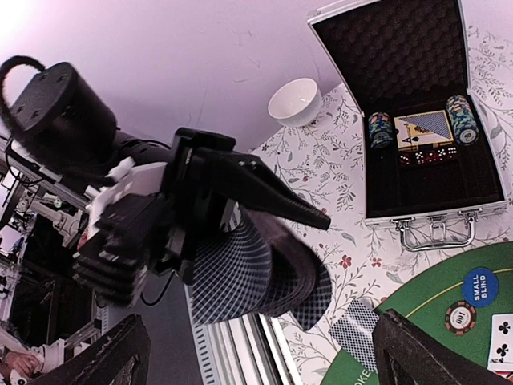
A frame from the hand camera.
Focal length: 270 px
The Euclidean distance from the gripper fingertips to the blue disc seen at (482,282) is 30.9 centimetres.
